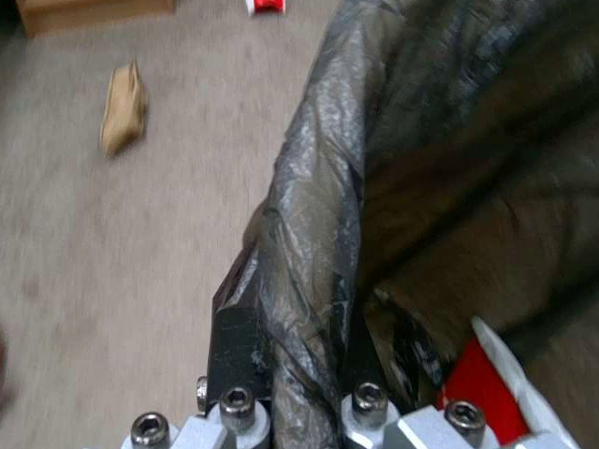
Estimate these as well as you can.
From the viewpoint, the point at <153, 66> is farther than the point at <51, 301> by approximately 36.8cm.
The point at <7, 224> is at a depth of 66.0cm.
The estimated depth of the point at <36, 184> from the camera is 72.1cm.
The estimated distance from the point at <7, 224> to the point at <51, 301> is 16.1cm.
Relative to the camera, the point at <83, 203> sits at a depth of 69.3cm.
Comparing the point at <223, 124> with the point at <69, 267>, the object at greater depth is the point at <223, 124>.
